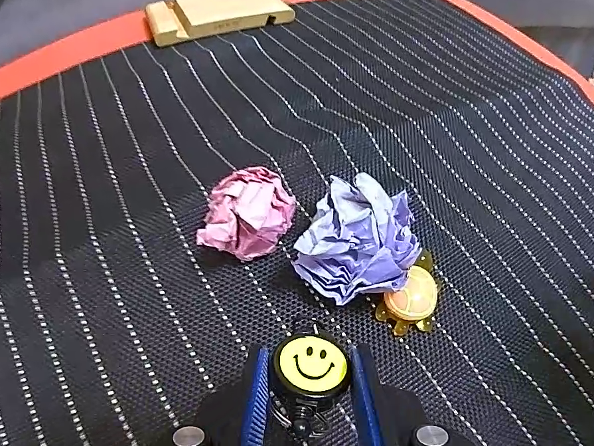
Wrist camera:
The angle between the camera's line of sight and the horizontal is 52°.
